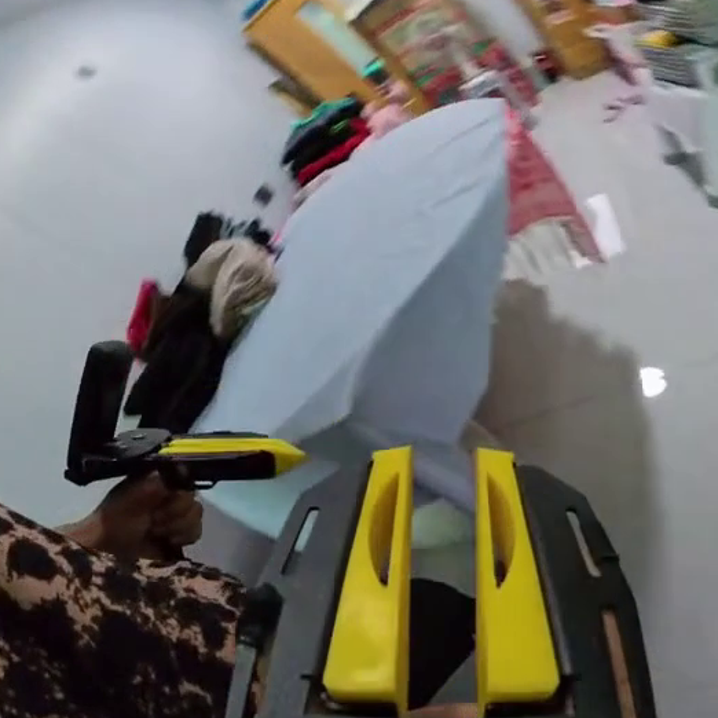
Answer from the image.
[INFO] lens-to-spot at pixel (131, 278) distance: 5.5 ft.
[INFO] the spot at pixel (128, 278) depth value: 5.5 ft.
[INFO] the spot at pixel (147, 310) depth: 4.9 ft.
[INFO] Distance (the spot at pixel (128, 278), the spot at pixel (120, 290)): 0.3 ft.
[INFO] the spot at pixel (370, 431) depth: 2.2 ft.
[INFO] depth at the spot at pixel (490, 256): 2.2 ft.
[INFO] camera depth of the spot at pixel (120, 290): 5.3 ft.
